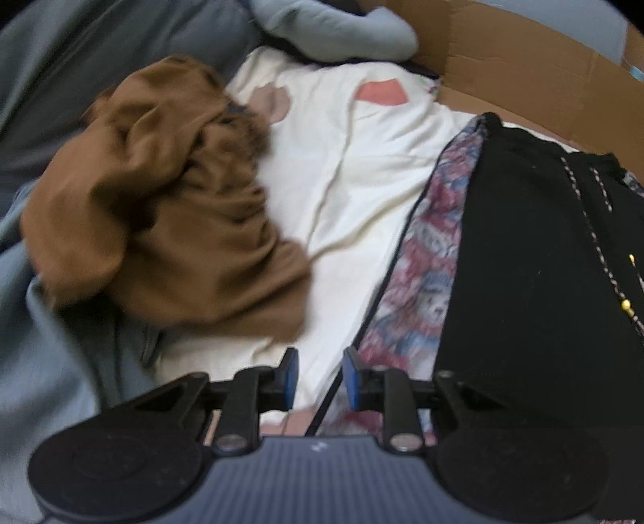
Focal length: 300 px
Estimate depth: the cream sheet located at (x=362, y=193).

29.7 cm

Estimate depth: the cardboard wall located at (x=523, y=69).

35.8 cm

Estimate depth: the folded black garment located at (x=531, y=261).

22.3 cm

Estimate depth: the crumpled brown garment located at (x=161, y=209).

18.5 cm

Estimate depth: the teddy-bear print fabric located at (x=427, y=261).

21.7 cm

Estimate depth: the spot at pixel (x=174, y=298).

18.7 cm

